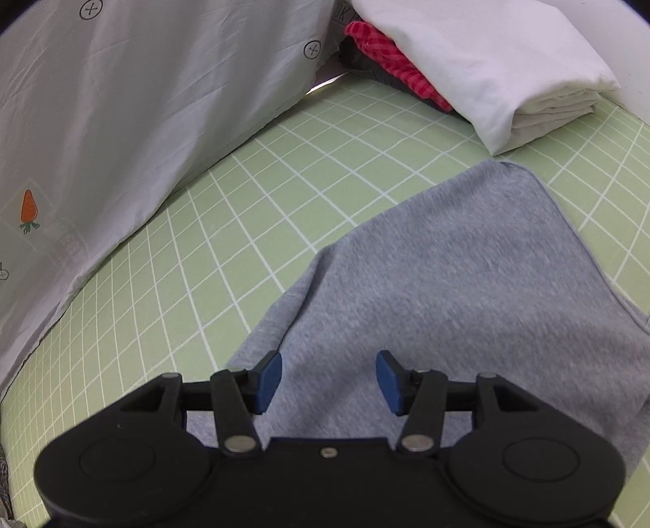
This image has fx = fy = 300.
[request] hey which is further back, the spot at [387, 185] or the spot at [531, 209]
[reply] spot at [387, 185]
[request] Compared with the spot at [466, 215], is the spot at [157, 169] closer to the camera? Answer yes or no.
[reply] No.
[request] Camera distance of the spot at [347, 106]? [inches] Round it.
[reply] 14
